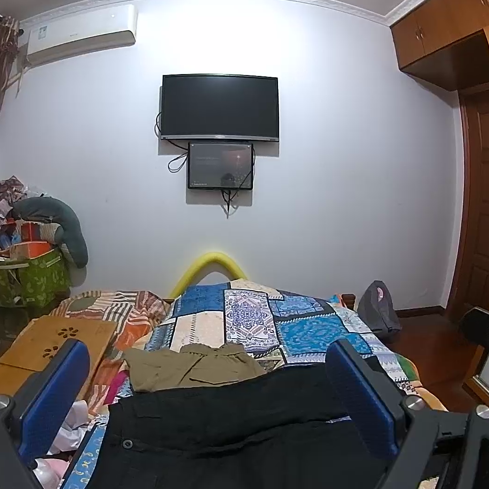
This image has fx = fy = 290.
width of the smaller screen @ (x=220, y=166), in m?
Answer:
about 0.388 meters
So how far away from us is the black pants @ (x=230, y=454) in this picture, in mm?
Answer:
about 387 millimeters
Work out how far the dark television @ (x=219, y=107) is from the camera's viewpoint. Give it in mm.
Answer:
about 1571 millimeters
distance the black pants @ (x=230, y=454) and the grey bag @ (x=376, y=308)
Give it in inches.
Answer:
about 68.6 inches
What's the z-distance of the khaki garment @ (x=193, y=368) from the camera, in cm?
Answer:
about 68.0 centimeters
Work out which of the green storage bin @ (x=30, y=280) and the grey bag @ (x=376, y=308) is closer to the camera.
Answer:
the green storage bin
